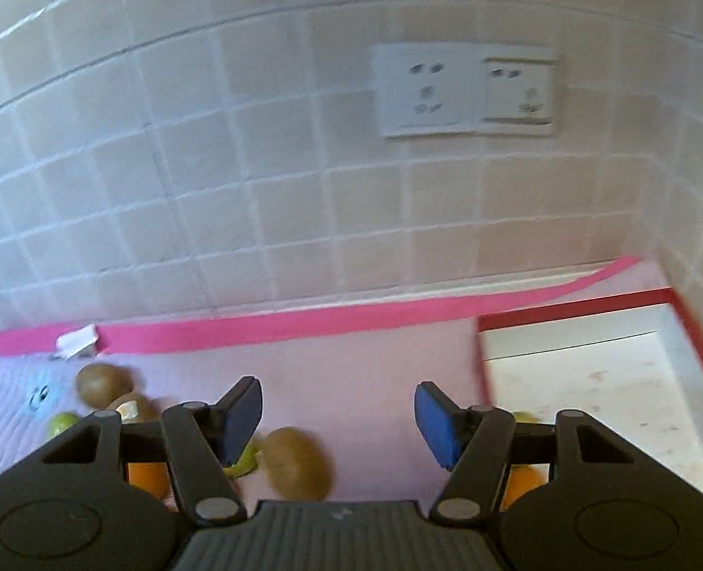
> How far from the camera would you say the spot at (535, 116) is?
approx. 34.2 centimeters
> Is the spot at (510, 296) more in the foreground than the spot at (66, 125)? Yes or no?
no
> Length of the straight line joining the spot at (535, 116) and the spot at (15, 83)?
approx. 51.7 centimeters
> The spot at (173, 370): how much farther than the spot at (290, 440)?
approx. 10.7 centimeters
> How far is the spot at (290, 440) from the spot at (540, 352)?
approx. 25.9 centimeters
